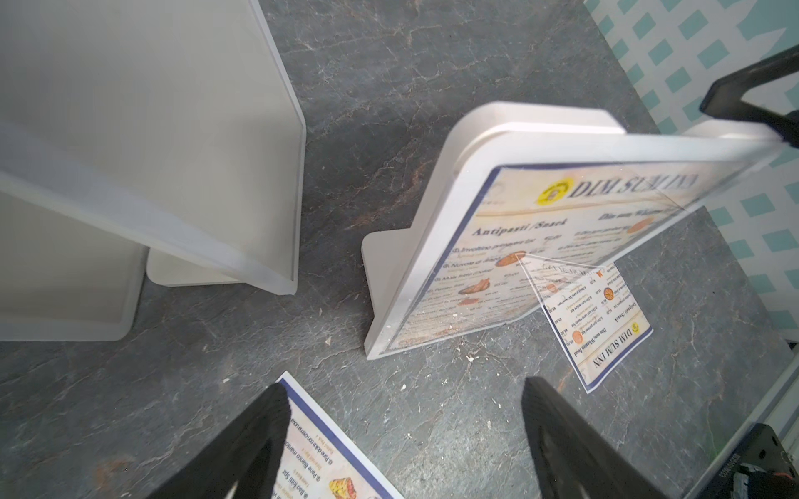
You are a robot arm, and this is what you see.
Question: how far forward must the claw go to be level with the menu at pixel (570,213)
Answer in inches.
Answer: About 1.8 inches

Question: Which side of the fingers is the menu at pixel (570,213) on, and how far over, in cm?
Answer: Right by 7.0 centimeters

